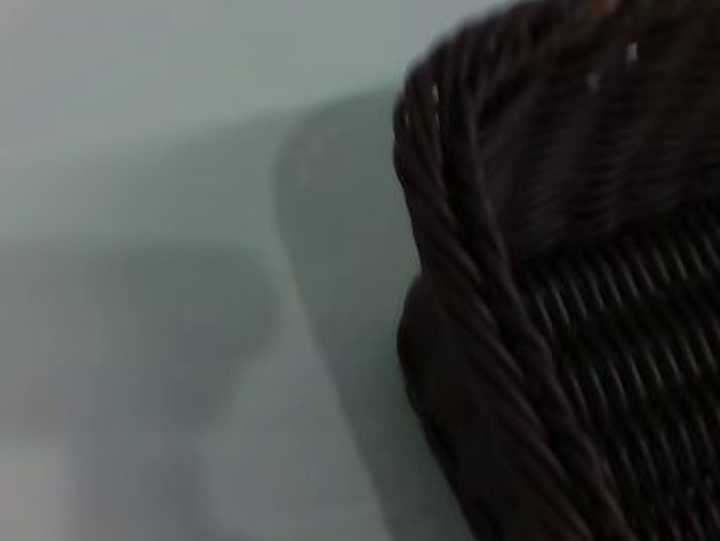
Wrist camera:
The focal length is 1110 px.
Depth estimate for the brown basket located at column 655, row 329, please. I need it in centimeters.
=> approx. 38.0 centimeters
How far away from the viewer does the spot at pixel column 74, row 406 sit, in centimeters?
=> approx. 34.7 centimeters
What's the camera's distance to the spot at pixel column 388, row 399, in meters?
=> approx. 0.368 meters
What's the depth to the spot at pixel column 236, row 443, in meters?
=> approx. 0.353 meters
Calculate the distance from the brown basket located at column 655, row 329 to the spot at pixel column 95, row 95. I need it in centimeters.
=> approx. 21.1 centimeters
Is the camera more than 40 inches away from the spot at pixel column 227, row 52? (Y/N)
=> N
